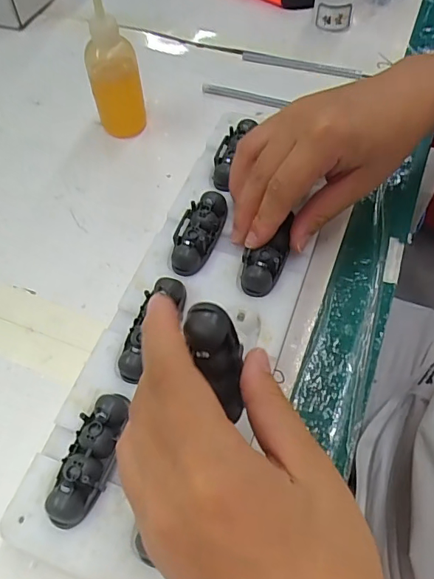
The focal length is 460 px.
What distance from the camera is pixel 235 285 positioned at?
0.282 metres

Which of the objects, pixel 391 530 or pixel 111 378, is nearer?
pixel 111 378

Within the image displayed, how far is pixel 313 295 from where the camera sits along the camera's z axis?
11.76 inches

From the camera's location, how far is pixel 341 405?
261mm

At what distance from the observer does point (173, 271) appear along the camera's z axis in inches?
11.40

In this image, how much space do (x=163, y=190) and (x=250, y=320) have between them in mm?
142

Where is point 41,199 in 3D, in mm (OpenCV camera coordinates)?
(-133, -68, 350)

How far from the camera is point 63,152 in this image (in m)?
0.374

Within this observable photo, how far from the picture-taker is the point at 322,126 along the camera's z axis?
0.243 metres

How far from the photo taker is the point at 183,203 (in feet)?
1.041

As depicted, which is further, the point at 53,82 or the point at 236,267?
the point at 53,82

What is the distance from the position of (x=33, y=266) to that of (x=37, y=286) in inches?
0.64

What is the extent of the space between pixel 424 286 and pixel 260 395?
1.148 m

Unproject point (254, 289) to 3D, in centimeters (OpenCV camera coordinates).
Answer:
(2.2, 0.0, 27.6)

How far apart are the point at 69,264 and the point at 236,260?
11.9 centimetres

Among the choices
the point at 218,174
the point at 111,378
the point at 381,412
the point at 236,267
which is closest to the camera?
the point at 111,378

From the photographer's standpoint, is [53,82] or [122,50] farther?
[53,82]

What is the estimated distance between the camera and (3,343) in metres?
0.291

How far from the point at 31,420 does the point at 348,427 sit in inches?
7.04

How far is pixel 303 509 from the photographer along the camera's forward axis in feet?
0.474

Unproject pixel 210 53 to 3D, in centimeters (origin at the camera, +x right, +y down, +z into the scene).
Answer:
(-0.6, -22.1, 43.2)

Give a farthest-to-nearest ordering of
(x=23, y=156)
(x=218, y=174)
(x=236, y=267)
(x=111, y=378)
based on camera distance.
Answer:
(x=23, y=156) > (x=218, y=174) > (x=236, y=267) > (x=111, y=378)

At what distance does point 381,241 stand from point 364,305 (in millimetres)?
50
